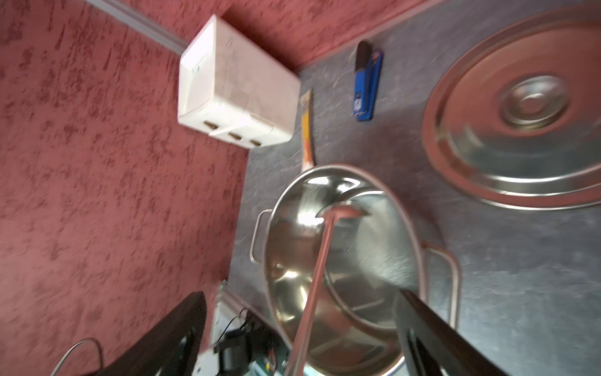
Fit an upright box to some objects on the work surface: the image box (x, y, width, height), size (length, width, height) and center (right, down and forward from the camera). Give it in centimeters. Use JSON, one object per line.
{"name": "blue utility knife", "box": [353, 40, 30, 81], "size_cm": [15.3, 3.0, 5.6], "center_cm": [14.5, -21.5, 45.7]}

